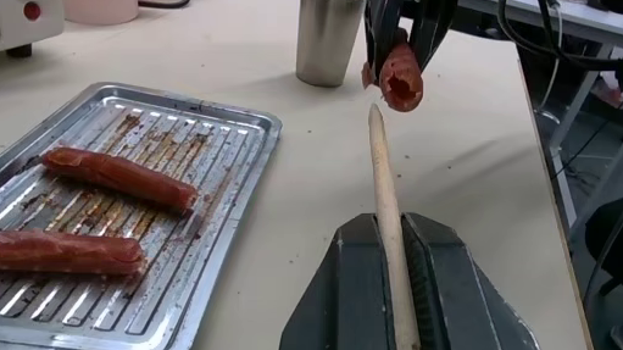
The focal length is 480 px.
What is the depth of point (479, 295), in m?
0.069
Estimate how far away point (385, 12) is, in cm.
21.4
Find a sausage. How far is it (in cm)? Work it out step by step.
Position in the image: (117, 173)
Endpoints: (47, 152), (196, 199)
Size in pixels = √((196 - 47)² + (199 - 152)²) = 156 px
Physical size ≈ 9.1 cm
Depth = focal length × physical size / size in pixels = 480 × 9.1 / 156 = 28.0 cm
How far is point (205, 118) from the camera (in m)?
0.364
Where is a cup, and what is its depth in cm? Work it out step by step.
Position in the image: (332, 15)
Endpoints: (299, 30), (356, 34)
Size in pixels = √((356 - 299)² + (34 - 30)²) = 57 px
Physical size ≈ 5.3 cm
Depth = focal length × physical size / size in pixels = 480 × 5.3 / 57 = 44.6 cm
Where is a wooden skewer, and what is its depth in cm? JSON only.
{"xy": [388, 216], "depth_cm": 10.2}
